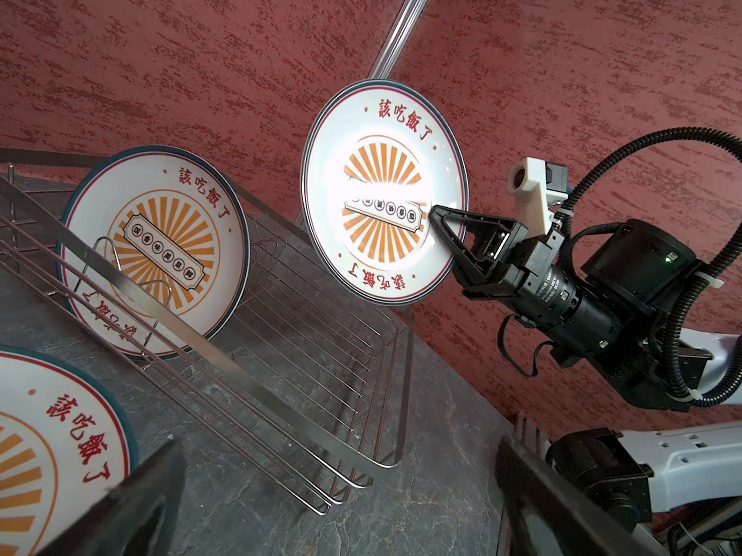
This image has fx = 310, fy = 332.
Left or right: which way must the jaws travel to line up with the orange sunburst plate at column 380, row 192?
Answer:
right
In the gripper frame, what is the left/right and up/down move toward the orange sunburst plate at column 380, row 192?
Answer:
0.039 m to the right / 0.025 m up
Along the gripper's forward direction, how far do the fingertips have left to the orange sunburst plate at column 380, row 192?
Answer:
0.215 m
